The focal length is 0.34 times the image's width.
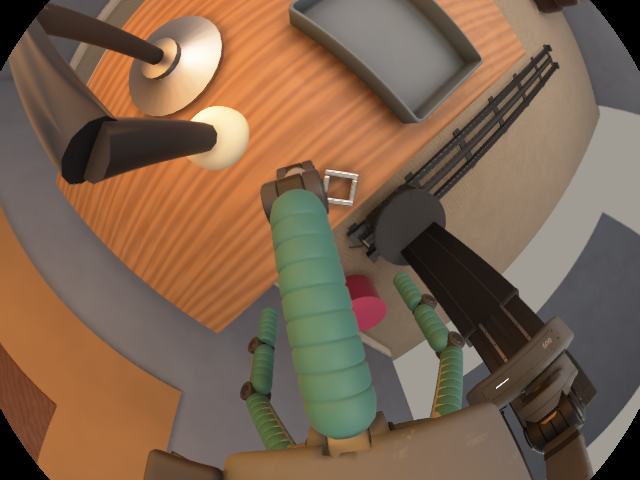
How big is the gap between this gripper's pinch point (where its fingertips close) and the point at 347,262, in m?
1.26

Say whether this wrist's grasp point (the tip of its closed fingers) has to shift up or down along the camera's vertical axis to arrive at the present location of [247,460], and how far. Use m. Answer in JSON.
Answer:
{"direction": "down", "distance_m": 0.031}

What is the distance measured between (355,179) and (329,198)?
5.1 centimetres

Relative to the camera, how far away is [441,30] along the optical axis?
21.2 cm

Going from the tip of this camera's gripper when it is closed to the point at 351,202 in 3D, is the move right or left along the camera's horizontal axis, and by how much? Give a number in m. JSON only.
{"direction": "right", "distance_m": 0.046}

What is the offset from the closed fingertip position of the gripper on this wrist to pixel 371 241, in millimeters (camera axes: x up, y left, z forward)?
(11, -317, 1160)

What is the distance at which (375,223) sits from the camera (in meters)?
1.06

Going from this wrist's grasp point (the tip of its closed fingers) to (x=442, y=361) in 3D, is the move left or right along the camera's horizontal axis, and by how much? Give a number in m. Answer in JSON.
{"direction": "right", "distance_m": 0.070}

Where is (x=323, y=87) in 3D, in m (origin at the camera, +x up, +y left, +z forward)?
(0.232, -0.005, 0.275)

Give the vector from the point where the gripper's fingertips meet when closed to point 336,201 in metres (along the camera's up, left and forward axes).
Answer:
(0.082, -0.022, 0.169)

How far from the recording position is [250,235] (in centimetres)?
37.2

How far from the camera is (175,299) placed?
1.386 ft

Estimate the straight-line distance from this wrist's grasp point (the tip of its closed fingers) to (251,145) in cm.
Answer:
23.9

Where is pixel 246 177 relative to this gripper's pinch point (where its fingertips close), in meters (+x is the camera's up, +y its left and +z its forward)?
(0.121, 0.123, 0.152)

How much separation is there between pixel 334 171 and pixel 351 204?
2.41 inches

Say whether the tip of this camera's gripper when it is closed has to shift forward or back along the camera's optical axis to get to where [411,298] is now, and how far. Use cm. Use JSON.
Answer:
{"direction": "back", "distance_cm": 1.9}

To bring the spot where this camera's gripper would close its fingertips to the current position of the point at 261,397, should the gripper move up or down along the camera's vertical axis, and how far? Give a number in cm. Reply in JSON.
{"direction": "down", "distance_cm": 8.2}

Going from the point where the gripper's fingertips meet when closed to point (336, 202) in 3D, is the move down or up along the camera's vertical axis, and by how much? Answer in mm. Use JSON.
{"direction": "up", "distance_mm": 80}

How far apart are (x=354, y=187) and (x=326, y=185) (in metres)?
0.04

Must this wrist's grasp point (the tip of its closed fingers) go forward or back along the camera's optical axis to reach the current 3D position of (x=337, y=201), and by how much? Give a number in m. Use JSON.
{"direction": "forward", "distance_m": 0.169}
